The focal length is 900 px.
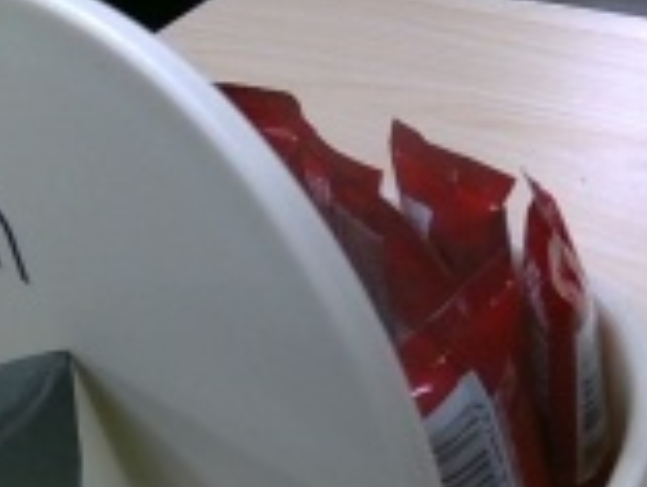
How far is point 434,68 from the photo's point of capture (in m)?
0.479

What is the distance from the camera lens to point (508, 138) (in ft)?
1.355

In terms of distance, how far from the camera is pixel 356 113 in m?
0.463

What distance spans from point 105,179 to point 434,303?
5.6 cm

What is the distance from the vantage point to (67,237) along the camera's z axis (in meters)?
0.094

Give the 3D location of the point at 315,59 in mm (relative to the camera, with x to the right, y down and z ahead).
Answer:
(-4, -102, 518)

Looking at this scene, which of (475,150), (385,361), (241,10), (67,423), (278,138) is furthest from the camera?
(241,10)

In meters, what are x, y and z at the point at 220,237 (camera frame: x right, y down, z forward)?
(-0.008, 0.000, 0.075)

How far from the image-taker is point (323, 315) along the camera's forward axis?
0.233ft

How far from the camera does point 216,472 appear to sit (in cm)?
8.3

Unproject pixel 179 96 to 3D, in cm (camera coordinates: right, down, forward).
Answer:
(-1.1, -1.1, 7.1)

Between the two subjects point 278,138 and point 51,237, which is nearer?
point 51,237

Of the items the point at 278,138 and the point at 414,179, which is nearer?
the point at 414,179

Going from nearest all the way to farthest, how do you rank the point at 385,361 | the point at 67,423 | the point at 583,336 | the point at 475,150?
the point at 385,361
the point at 67,423
the point at 583,336
the point at 475,150

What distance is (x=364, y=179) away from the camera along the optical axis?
137mm

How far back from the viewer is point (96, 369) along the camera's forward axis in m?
0.090

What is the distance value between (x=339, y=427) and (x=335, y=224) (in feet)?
0.292

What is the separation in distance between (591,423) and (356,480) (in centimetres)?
6.7

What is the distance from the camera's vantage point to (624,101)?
413mm

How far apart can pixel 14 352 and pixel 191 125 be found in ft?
0.160

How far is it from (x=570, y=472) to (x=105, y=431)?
0.068 meters

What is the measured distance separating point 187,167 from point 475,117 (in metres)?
0.373

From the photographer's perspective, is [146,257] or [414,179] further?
[414,179]
